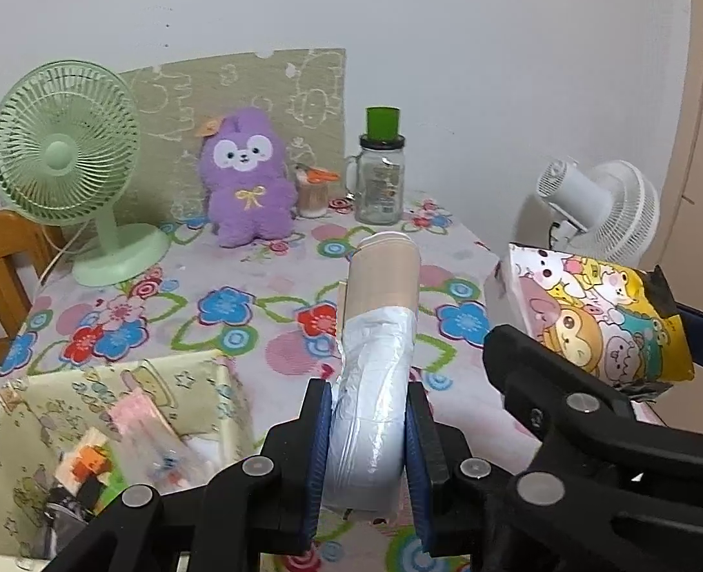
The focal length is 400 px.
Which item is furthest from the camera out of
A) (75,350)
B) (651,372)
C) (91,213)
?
(91,213)

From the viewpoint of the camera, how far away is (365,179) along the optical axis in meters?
0.608

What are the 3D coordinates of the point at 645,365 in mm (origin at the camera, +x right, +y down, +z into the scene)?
(92, 25, 98)

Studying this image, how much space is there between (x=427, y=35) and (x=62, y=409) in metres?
0.761

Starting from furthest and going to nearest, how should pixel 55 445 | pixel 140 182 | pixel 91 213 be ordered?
pixel 140 182 > pixel 91 213 > pixel 55 445

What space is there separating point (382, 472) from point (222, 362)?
0.183 m

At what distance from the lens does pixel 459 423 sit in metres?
0.321

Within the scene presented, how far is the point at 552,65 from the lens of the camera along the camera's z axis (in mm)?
699

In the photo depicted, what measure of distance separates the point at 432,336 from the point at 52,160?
484 millimetres

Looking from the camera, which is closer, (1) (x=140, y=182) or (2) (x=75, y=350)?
(2) (x=75, y=350)

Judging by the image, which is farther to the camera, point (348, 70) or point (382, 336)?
point (348, 70)

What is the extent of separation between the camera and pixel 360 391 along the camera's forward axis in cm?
11.0

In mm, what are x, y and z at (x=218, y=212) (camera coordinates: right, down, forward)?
(-200, -109, 565)

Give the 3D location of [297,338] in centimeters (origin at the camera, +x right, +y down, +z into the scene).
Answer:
(-5.8, 5.6, 41.7)

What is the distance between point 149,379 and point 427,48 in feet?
2.260

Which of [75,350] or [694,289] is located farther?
[694,289]

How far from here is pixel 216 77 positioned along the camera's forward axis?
562 millimetres

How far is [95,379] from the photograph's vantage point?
23.8 cm

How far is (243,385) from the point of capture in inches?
14.15

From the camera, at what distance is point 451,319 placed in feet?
1.448

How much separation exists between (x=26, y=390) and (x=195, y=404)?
0.144 metres

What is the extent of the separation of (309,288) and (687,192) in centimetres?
117.8

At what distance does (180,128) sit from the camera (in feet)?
1.934
